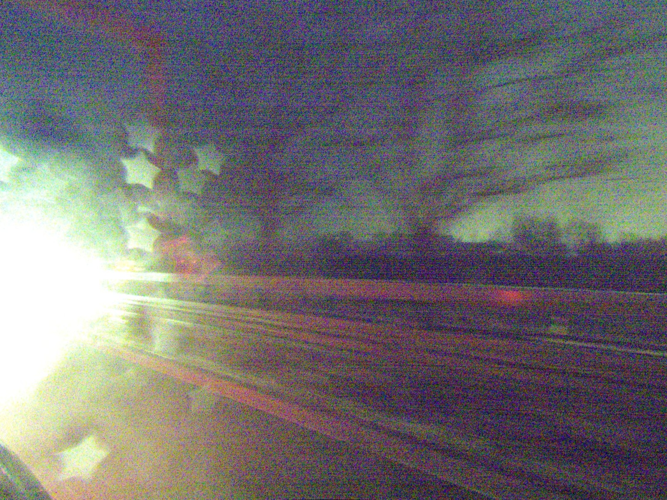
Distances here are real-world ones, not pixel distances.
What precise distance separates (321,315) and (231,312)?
8.12 meters

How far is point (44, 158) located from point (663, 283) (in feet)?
82.9

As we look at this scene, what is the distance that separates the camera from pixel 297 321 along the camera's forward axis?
24701 millimetres

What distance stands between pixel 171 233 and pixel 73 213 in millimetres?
14758

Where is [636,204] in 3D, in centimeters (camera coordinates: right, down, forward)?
(731, -107, 1003)

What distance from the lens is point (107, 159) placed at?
2128 cm

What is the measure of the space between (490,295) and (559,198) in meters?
9.92

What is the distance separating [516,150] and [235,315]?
20.7 metres

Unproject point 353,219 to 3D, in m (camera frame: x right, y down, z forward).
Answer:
(0.66, -0.97, 13.63)

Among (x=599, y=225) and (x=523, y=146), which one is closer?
(x=523, y=146)

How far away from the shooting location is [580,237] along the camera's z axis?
1226 centimetres

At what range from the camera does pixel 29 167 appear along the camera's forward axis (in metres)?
20.9

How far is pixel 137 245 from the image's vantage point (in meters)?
10.2

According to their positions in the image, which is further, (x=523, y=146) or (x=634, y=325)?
(x=523, y=146)

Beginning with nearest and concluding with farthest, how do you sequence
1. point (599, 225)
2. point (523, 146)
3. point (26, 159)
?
1. point (523, 146)
2. point (599, 225)
3. point (26, 159)

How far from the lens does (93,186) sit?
24.0 meters

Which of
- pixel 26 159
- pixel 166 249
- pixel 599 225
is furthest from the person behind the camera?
pixel 26 159

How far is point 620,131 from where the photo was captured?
736 centimetres

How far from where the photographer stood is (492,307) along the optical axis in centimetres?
360

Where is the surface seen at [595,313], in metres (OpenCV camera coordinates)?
(1.97, 0.46, 3.13)

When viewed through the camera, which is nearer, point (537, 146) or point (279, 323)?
point (537, 146)

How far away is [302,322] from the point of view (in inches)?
955

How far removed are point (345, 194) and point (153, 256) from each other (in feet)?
20.2
